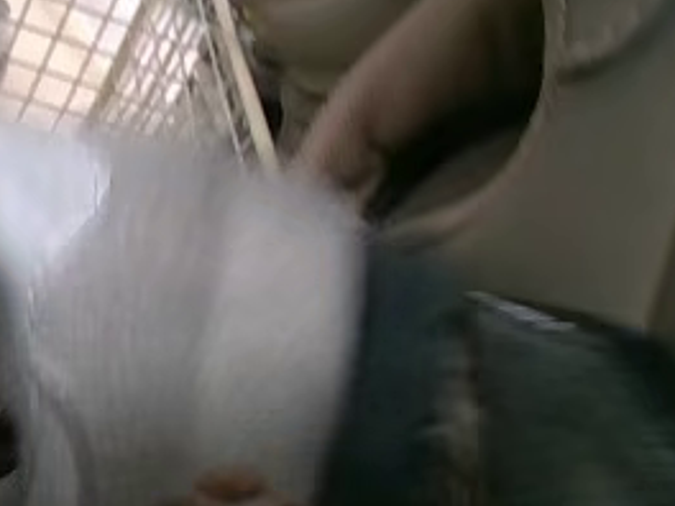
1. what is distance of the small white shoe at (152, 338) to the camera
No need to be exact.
I'd estimate 90mm.
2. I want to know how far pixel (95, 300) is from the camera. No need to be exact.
It's about 89mm away.
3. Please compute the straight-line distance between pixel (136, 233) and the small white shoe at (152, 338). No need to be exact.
Straight line: 10mm.
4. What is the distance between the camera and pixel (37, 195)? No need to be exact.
It's roughly 94mm from the lens.
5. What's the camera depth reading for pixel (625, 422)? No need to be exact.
The depth is 81mm.
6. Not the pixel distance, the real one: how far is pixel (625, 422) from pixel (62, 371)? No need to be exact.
Straight line: 47mm.
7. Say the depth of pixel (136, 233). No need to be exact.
Its depth is about 93mm.
